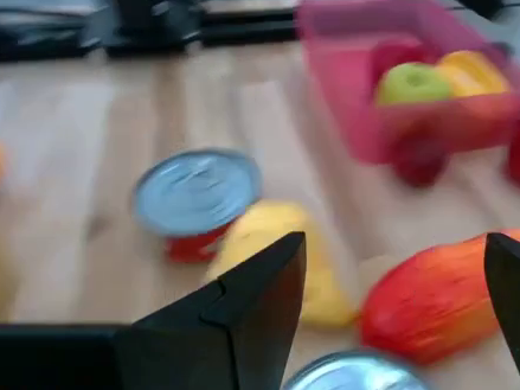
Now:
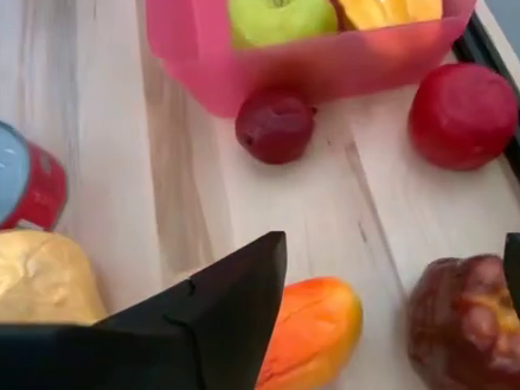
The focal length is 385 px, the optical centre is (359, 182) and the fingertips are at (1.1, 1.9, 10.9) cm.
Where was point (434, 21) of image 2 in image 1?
[507, 93]
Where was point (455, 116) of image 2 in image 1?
out of view
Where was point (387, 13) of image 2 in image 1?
[478, 91]
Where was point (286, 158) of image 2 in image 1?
[427, 183]
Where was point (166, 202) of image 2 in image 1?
[339, 215]
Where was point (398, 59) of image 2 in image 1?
[491, 119]
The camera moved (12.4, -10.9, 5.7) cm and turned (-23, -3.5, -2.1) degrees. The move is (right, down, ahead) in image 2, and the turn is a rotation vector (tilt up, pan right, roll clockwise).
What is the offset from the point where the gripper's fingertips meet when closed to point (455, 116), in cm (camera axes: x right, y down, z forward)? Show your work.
In image 1: out of view, so can't triangulate
Depth by eye ~ 20.7 cm
Right of the camera = (x - centre x) * depth / focal length = (455 - 359) * 20.7 / 385 = 5.2 cm
Down from the camera = (y - centre y) * depth / focal length = (116 - 182) * 20.7 / 385 = -3.5 cm
Offset = (right, down, depth) - fingertips = (5.2, -3.5, 20.7) - (1.1, 1.9, 10.9) = (4.1, -5.4, 9.8) cm
Between the fingers? no
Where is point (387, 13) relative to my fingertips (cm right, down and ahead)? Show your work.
In image 1: (478, 91)
Lens distortion: small
With the camera's turn undone = (478, 91) rotated by (23, 3.5, 2.1) degrees = (540, -99)
Disparity in x = 540 - 387 = 153 px
Pixels from centre = 540 - 359 = 181 px
Depth = (focal length * move right - pixels from centre * move ahead) / disparity = (385 * 12.4 - 181 * 5.7) / 153 = (4774 - 1031.7) / 153 = 3742.3 / 153 = 24.5 cm
Right of the camera = (x - centre x) * depth / focal length = (387 - 359) * 24.5 / 385 = 1.8 cm
Down from the camera = (y - centre y) * depth / focal length = (13 - 182) * 24.5 / 385 = -10.8 cm
Offset = (right, down, depth) - fingertips = (1.8, -10.8, 24.5) - (1.1, 1.9, 10.9) = (0.7, -12.7, 13.6) cm
Between the fingers? no
